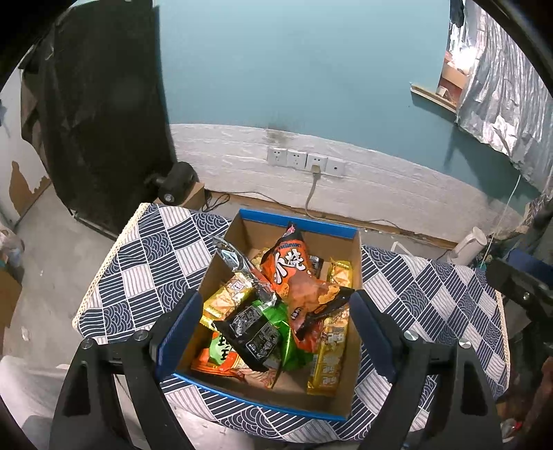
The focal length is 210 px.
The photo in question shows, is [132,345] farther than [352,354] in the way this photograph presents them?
No

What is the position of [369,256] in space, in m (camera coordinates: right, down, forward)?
(0.215, 0.052, 0.447)

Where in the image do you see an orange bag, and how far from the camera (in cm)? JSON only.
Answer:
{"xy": [294, 270], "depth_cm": 28.0}

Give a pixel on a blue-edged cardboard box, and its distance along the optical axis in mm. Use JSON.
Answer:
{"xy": [351, 357], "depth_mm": 237}

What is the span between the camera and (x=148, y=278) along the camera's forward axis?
0.41m

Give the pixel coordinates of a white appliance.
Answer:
[472, 246]

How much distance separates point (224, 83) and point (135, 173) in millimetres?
538

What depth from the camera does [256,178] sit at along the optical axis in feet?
3.28

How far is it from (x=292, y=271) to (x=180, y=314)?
20.6cm

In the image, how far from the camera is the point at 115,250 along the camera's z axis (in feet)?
1.38

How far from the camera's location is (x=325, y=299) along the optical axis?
0.26 m

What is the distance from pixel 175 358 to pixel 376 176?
3.108 feet

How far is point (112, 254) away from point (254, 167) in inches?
28.38

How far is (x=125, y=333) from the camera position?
0.31 m

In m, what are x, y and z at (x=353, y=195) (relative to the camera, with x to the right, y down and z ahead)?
(0.364, -0.176, 0.935)

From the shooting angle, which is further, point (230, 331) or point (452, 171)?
point (452, 171)

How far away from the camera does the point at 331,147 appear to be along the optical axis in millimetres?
793

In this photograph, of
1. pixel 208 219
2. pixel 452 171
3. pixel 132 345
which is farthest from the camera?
pixel 452 171

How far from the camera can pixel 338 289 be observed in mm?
252

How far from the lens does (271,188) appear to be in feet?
3.36
